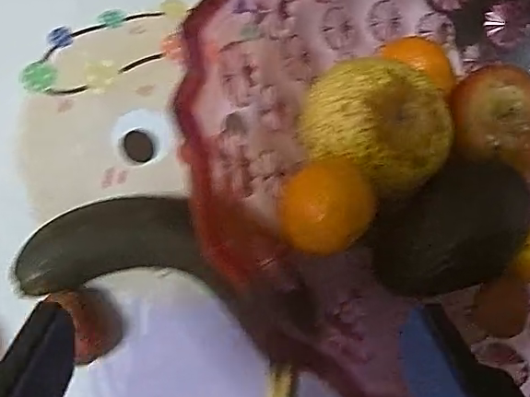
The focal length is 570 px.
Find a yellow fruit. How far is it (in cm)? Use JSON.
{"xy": [375, 114], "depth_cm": 23.6}
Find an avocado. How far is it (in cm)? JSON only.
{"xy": [463, 227], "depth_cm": 22.7}
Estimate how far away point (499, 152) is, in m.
0.260
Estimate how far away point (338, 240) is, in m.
0.227
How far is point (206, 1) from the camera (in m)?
0.229
